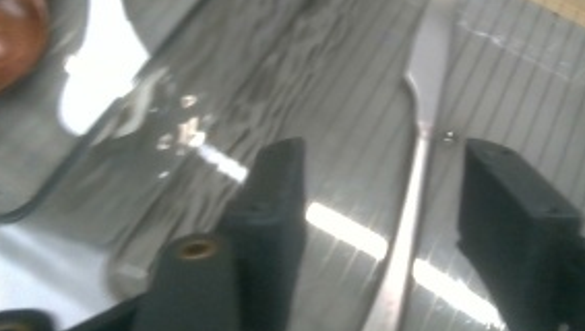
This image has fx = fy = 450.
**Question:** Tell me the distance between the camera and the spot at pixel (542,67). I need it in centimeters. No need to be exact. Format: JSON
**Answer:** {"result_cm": 23}

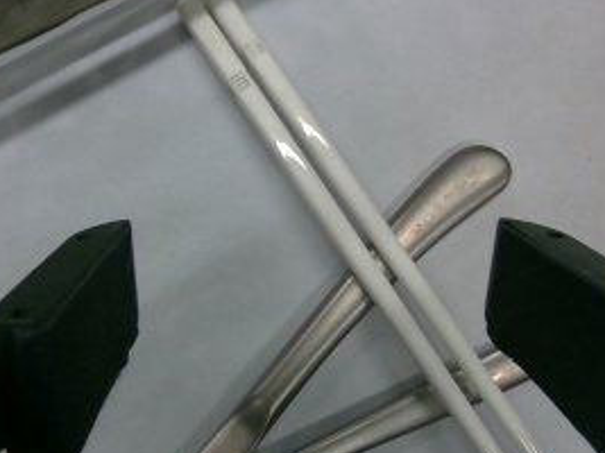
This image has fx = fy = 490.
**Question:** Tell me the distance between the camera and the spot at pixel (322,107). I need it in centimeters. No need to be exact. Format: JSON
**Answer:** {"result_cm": 16}

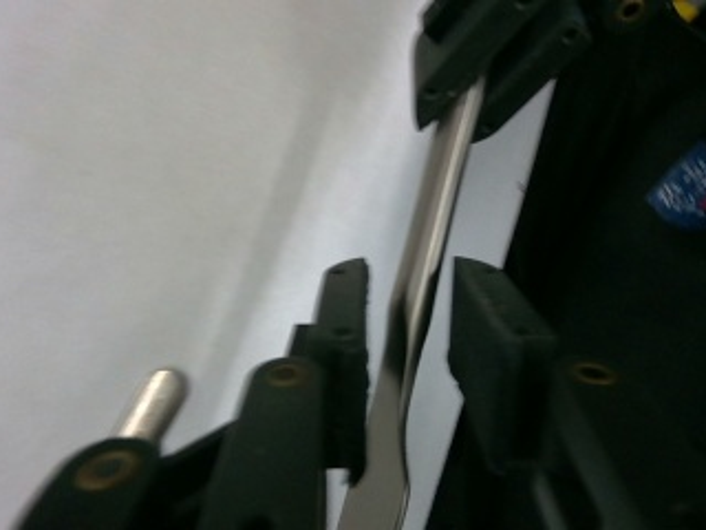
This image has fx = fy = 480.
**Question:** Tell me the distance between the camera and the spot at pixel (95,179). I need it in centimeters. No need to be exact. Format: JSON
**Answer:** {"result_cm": 15}

